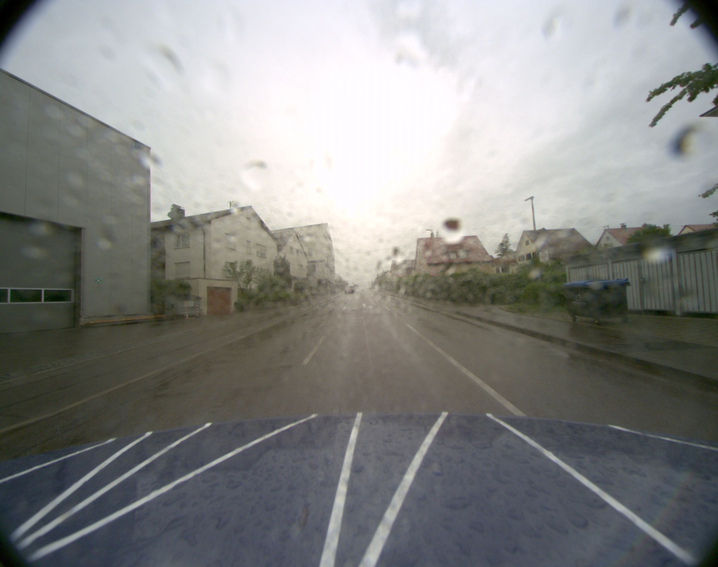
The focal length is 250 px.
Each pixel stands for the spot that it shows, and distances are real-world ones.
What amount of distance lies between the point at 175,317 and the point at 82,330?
12.0ft

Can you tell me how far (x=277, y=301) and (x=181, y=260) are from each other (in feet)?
33.3

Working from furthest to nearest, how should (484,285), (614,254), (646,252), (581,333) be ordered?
(484,285)
(614,254)
(646,252)
(581,333)

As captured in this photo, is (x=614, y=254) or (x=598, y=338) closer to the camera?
(x=598, y=338)

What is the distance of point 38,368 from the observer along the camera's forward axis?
18.7 feet

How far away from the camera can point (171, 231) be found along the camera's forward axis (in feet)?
76.5

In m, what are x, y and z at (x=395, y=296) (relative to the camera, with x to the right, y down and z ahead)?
(4.39, 1.34, 31.66)

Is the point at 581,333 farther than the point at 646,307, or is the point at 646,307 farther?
the point at 646,307

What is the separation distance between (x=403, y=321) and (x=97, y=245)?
16.2m

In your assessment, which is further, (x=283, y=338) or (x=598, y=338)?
(x=283, y=338)

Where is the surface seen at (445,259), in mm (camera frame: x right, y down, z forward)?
(13587, -4247, 40418)

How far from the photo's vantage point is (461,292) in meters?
19.5

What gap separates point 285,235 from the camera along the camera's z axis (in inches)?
1746

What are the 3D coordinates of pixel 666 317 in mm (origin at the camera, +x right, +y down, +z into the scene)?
(9786, 983, 8066)

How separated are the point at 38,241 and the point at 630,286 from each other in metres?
22.8

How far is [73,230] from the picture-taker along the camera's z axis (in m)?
12.6

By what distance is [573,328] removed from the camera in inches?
308

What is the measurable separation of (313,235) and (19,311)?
48515 mm

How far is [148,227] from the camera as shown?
51.3 ft

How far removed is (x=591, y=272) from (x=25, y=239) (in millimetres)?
23703

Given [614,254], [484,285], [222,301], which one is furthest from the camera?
[222,301]

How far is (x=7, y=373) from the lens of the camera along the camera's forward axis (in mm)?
5380

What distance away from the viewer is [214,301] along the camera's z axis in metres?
19.3
